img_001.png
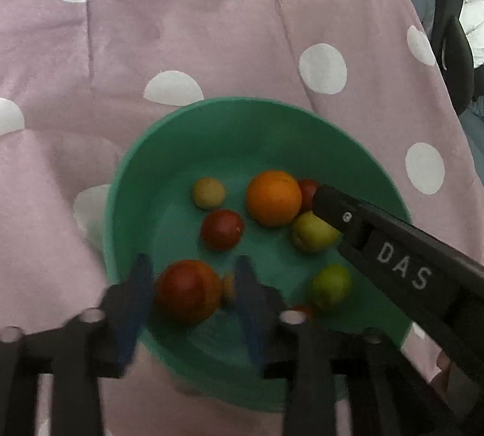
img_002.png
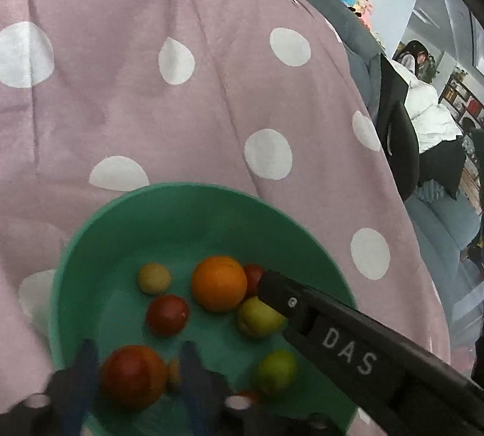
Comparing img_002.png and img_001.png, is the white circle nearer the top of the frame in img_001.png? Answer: Yes
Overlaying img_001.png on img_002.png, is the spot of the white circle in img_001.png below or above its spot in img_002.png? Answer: Above
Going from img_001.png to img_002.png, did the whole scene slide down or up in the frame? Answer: Down
